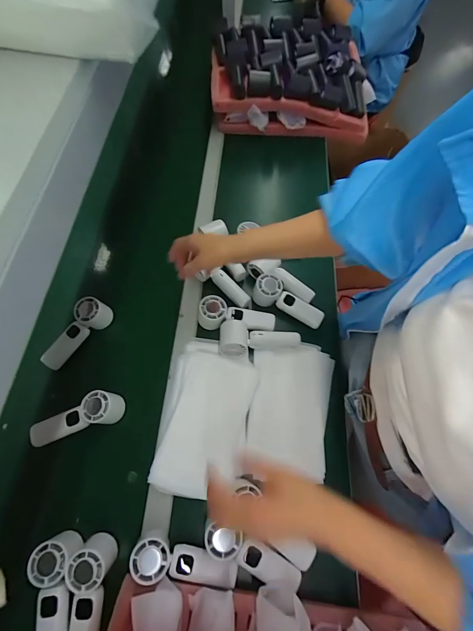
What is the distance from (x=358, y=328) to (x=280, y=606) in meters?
0.406

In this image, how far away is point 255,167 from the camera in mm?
894

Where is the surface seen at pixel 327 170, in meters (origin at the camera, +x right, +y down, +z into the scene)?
(0.266, -0.426, 0.891)

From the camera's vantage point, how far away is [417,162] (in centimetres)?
28.1

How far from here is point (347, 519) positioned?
0.306 metres

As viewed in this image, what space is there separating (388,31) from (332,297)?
1.148m

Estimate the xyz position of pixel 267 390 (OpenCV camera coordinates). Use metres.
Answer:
(0.060, 0.144, 0.584)

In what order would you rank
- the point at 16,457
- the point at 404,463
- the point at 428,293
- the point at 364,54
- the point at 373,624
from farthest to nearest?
the point at 364,54
the point at 16,457
the point at 373,624
the point at 404,463
the point at 428,293

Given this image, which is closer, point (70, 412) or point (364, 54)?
point (70, 412)

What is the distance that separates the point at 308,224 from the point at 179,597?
0.546m

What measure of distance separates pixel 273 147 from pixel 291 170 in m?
0.088

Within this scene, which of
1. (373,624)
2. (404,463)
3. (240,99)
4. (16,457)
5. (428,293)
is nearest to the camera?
(428,293)

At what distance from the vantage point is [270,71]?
0.791m

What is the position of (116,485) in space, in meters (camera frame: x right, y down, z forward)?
(-0.203, 0.288, 0.516)

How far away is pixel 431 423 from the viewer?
10.61 inches

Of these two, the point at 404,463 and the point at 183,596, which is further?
the point at 183,596

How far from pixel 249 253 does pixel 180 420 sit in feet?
1.054

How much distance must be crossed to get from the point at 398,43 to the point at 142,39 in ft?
4.916

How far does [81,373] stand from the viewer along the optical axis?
586 millimetres

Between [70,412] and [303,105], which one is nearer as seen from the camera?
[70,412]

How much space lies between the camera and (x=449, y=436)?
0.239m

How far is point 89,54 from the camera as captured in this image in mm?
229

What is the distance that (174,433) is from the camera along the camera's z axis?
1.766ft
